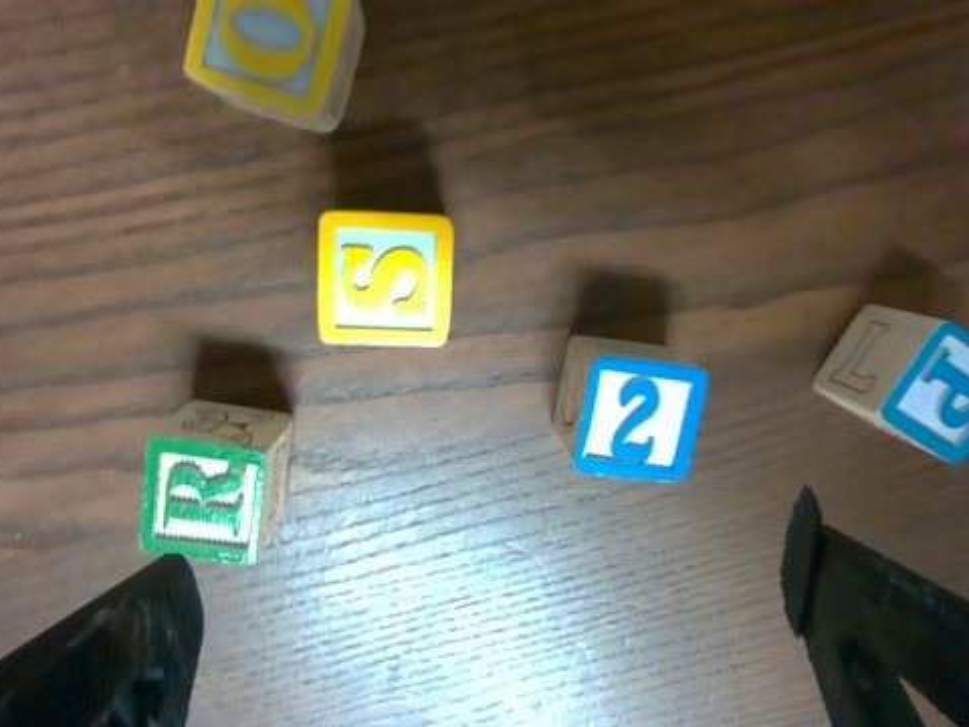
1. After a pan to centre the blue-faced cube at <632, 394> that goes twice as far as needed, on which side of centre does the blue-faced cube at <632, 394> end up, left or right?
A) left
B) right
A
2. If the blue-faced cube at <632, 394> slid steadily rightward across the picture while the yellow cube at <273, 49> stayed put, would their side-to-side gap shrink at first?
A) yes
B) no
B
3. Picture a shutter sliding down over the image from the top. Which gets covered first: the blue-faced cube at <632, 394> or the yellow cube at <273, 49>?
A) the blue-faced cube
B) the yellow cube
B
